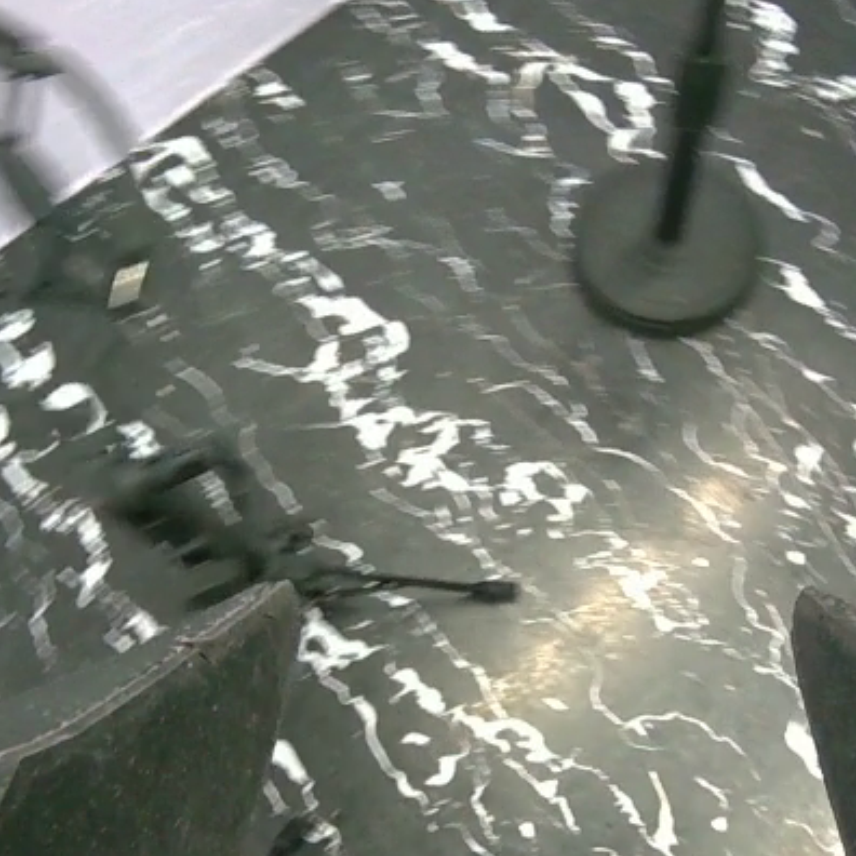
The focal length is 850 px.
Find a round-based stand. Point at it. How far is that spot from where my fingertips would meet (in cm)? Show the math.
Where the fingertips would meet: at (544, 607), depth ≈ 14.9 cm
Round-based stand: at (673, 290), depth ≈ 46.2 cm
Forward = object depth − fingertip depth = 46.2 − 14.9 = 31.3 cm
Right of the fingertips ≈ 6.7 cm
Down from the fingertips ≈ -13.5 cm
Total distance = √(forward² + right² + down²) = √(31.3² + 6.7² + (-13.5)²) = 34.7 cm
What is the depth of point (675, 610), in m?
0.43
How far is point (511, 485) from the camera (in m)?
0.45
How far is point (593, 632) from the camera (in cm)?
42.6
